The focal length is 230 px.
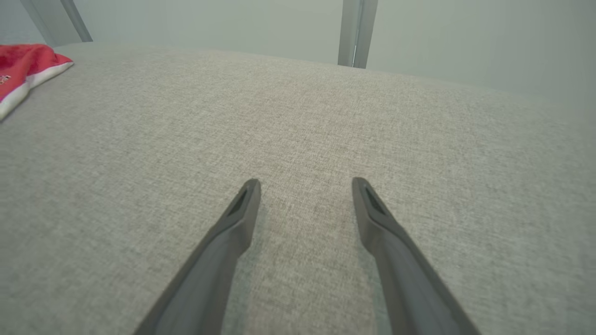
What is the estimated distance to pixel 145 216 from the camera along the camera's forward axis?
112mm

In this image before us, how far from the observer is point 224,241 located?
0.075 metres

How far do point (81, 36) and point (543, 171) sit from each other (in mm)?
1224

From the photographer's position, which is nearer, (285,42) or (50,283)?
(50,283)

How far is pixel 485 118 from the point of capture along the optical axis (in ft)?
0.550

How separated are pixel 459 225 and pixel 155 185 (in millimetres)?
156

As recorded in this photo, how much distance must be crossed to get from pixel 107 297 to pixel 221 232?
0.183 feet

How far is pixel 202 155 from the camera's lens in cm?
14.3

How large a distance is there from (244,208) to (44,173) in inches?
5.53

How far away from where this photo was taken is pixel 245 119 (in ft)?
0.563

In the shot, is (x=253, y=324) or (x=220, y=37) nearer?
(x=253, y=324)

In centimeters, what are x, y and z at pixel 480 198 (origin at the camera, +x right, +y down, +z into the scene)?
(9.5, 1.6, 11.4)

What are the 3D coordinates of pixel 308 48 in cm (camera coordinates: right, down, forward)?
(3.2, -28.7, 54.9)

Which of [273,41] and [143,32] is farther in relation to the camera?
[143,32]

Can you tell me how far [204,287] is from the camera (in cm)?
6.3

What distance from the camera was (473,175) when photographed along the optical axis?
12.5cm

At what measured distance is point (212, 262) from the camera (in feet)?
0.226

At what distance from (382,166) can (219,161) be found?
0.319 feet

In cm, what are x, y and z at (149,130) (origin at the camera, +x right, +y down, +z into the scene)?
(-10.5, -2.7, 16.3)

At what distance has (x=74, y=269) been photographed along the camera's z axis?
9.3 cm

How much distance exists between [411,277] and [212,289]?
0.056 metres

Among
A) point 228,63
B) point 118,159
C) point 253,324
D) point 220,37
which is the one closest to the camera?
point 253,324

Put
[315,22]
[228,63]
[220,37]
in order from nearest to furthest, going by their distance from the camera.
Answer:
[228,63] → [315,22] → [220,37]
